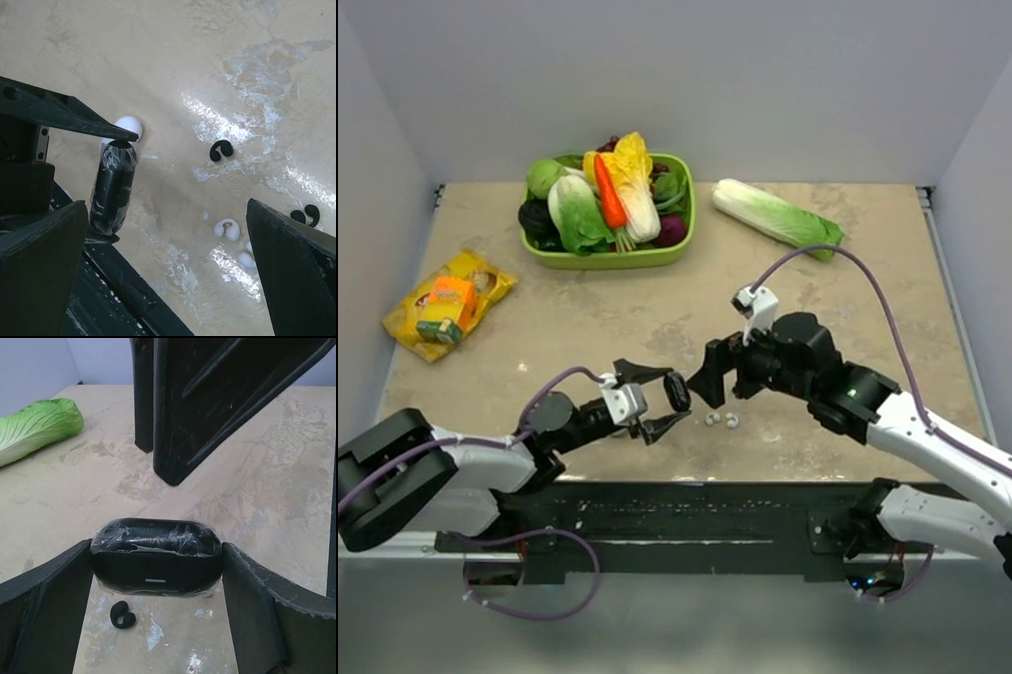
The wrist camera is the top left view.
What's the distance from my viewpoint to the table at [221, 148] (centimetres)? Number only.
30.8
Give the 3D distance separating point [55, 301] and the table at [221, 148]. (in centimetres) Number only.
23.9
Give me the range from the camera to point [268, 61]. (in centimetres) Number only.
31.1
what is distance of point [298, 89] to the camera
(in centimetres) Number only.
29.4
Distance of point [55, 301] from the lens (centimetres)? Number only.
10.6
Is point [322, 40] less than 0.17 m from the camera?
no
